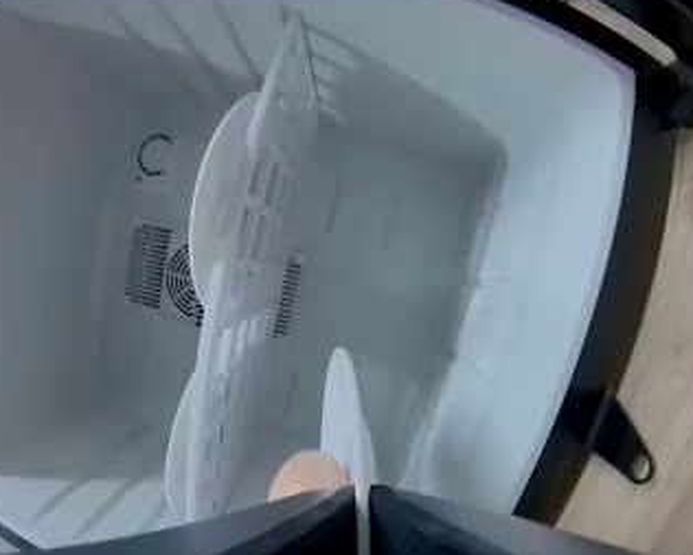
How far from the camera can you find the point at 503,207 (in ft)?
0.752

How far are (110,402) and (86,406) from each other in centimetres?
2.9

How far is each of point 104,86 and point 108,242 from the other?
0.162m

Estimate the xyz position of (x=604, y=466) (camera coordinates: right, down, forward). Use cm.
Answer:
(13.6, 9.6, 12.9)

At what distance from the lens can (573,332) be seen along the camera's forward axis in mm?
130

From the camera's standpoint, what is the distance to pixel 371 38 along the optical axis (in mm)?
169

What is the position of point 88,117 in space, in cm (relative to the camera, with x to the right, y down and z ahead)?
(-26.0, -16.9, 28.4)

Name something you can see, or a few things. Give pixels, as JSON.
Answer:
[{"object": "open fridge", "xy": [42, 218]}, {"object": "white plate", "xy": [343, 406]}]

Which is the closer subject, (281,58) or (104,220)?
(281,58)

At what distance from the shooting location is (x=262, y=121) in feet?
0.531

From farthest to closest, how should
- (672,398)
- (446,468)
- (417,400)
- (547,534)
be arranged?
(417,400) → (446,468) → (672,398) → (547,534)

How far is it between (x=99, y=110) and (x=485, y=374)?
1.409 feet

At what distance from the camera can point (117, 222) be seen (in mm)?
330

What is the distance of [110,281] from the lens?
0.332 meters

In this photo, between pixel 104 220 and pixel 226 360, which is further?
pixel 104 220

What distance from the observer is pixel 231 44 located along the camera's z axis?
0.663ft

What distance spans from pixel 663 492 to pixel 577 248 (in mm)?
121

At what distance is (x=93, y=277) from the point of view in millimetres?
331
